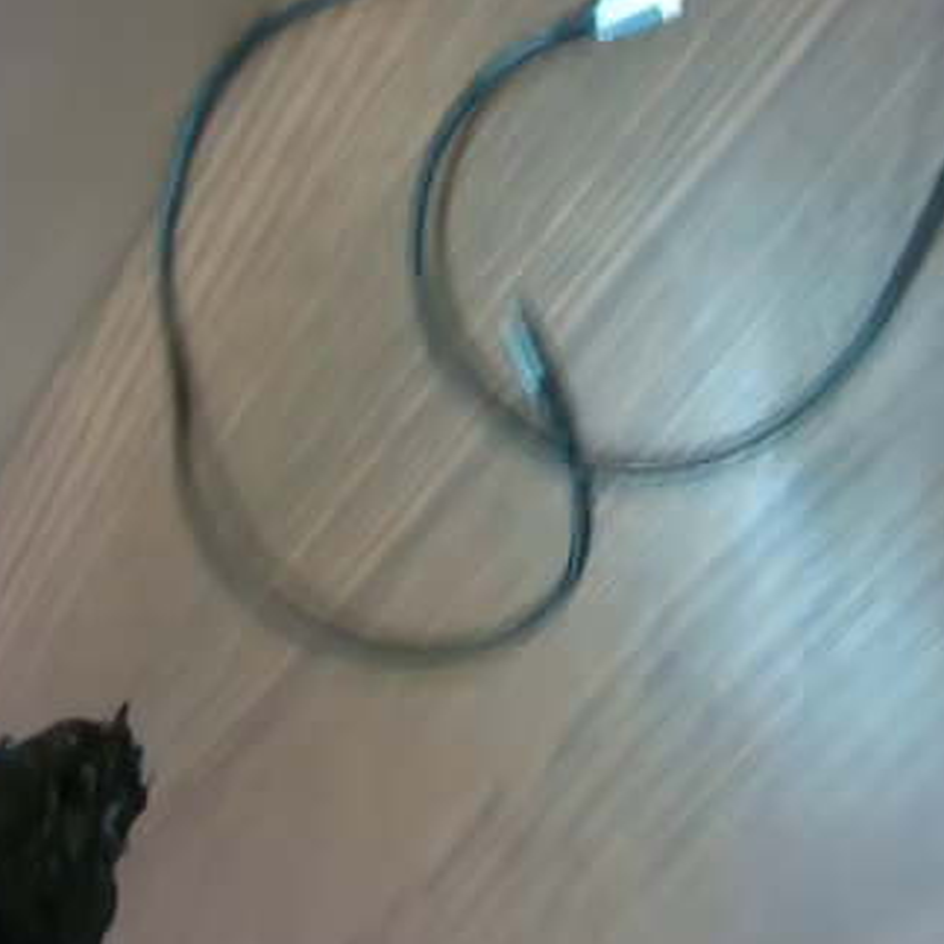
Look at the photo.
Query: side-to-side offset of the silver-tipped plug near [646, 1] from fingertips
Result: 0.4 in right
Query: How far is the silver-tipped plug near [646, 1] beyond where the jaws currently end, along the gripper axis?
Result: About 9.8 in
